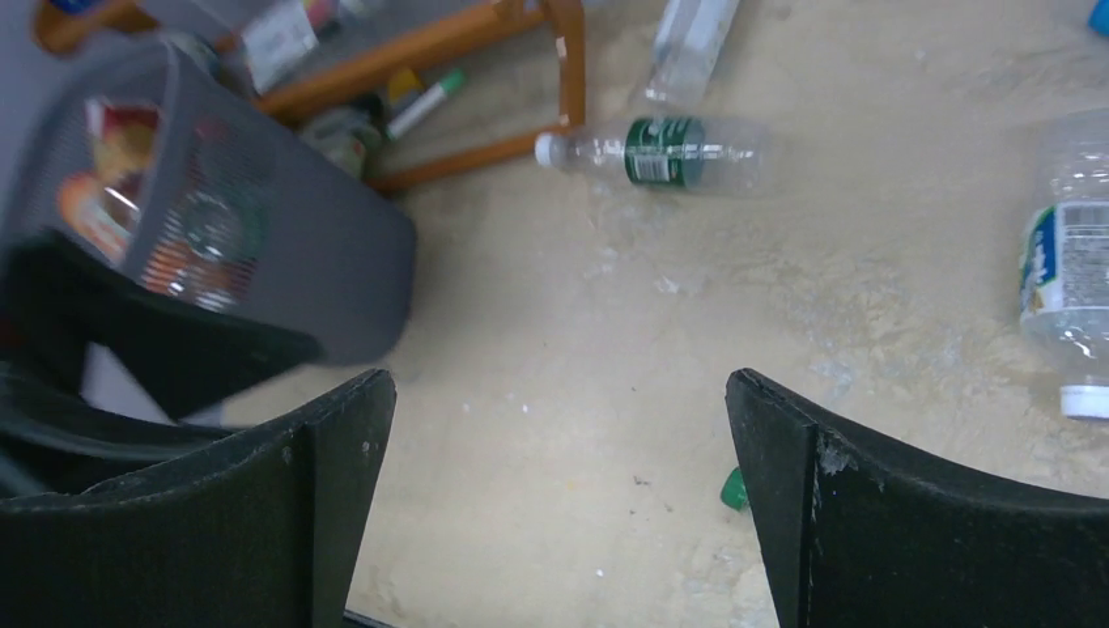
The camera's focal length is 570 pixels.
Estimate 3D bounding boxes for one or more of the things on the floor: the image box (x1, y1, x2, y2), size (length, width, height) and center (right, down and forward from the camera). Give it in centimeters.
clear plastic bottle: [535, 116, 770, 195], [21.9, 6.8, 6.3], [8.6, -14.8, 53.0] cm

